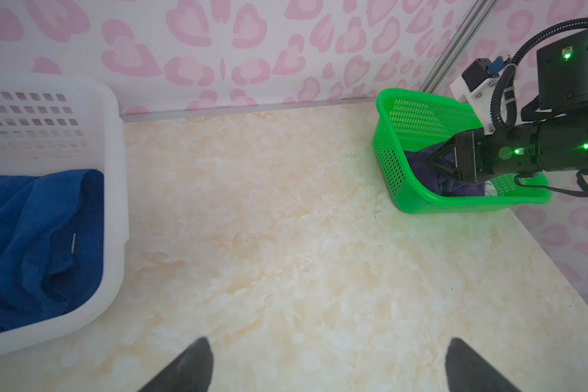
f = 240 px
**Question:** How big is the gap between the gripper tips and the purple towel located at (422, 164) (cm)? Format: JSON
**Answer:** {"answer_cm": 39.5}

